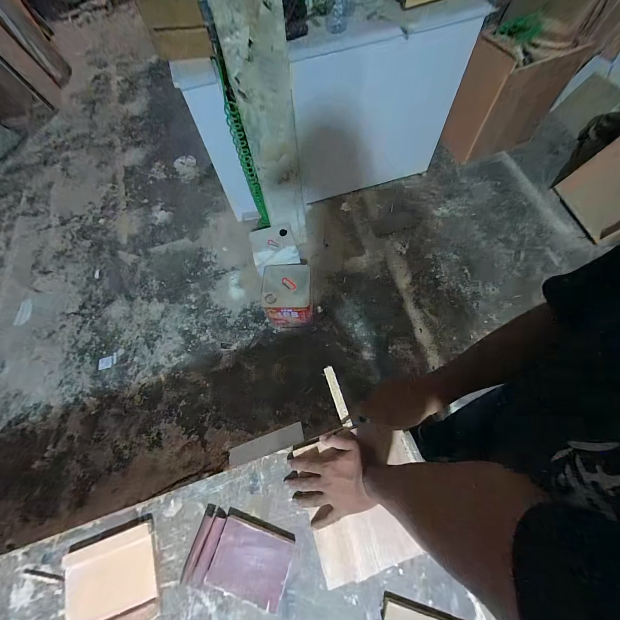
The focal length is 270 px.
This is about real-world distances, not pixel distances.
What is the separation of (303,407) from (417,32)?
1782 mm

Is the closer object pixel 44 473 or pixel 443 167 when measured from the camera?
pixel 44 473

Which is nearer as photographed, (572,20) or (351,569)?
(351,569)

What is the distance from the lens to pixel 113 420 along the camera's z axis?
135.4cm

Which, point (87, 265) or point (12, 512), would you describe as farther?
point (87, 265)

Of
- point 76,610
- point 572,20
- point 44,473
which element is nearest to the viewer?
point 76,610

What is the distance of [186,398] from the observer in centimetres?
138.7

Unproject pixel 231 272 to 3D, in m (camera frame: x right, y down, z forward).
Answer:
(-0.479, -0.226, 1.673)

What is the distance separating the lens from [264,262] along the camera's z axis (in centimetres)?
136.6

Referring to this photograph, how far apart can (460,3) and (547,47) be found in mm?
540

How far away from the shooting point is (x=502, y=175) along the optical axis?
1.856 metres

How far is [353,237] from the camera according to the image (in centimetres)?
178.3

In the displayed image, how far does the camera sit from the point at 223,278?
5.471 feet

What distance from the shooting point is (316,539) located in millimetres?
482

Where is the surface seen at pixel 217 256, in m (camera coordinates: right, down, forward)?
(-0.582, -0.333, 1.728)

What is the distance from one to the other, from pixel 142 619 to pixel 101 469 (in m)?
1.075

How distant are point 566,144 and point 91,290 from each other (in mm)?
3253

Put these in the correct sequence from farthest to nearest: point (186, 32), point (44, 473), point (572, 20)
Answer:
1. point (572, 20)
2. point (44, 473)
3. point (186, 32)

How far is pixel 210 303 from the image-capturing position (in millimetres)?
1608

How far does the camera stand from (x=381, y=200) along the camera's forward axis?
180.5 cm

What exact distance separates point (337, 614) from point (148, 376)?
4.393ft

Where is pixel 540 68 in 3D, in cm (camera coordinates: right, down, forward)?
(118.4, -124.2, 141.3)

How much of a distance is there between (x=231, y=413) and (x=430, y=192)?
180.5 centimetres
